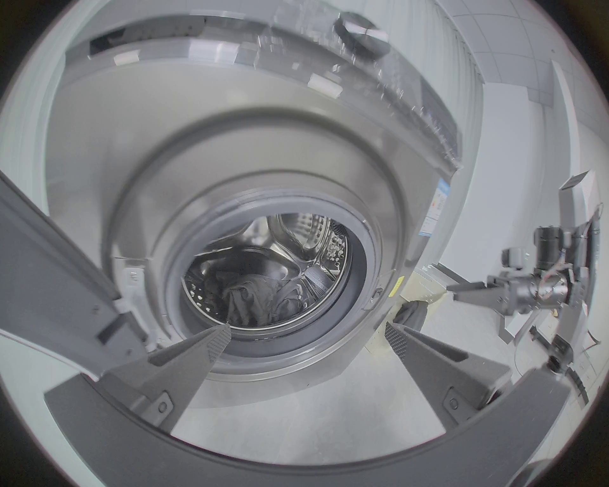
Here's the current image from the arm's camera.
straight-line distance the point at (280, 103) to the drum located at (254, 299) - 36 centimeters
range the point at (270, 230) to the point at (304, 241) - 14 centimeters
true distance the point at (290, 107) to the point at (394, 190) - 16 centimeters
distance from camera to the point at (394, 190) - 20 centimeters
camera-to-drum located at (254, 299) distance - 36 centimeters
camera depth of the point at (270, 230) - 47 centimeters
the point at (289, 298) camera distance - 49 centimeters
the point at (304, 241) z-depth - 56 centimeters
